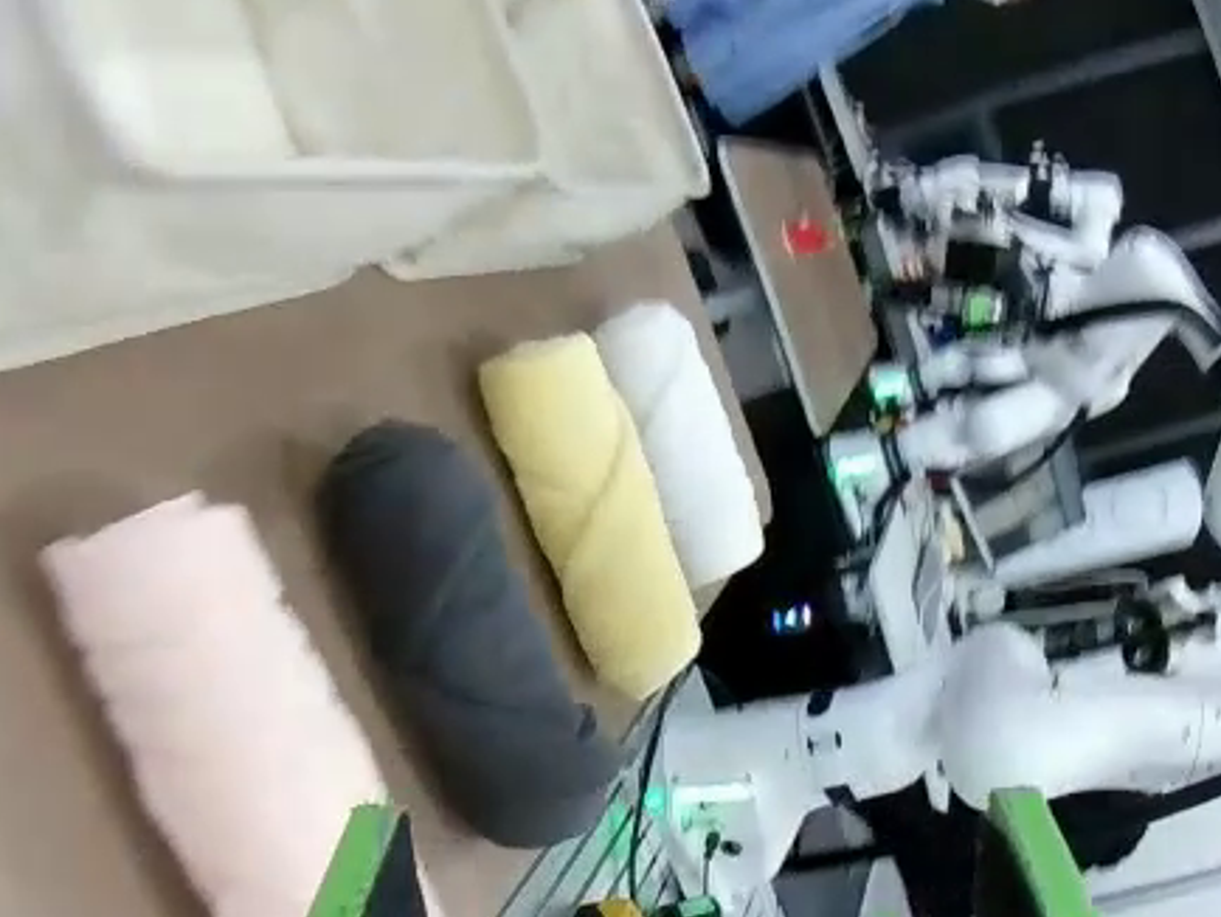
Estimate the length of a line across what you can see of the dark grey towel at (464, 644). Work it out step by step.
Actual size ≈ 20.6 cm
Edges: (363, 435), (559, 840)
Apparent size = sqrt((559 - 363)^2 + (840 - 435)^2) = 450 px
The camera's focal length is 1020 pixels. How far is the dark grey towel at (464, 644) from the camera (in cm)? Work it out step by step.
Depth = focal length * actual size / apparent size = 1020 * 20.6 / 450 = 46.7 cm
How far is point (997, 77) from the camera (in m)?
3.65
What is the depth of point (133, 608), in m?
0.28
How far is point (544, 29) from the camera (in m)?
0.71
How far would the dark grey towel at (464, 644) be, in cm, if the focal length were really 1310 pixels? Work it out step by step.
Depth = focal length * actual size / apparent size = 1310 * 20.6 / 450 = 60.0 cm
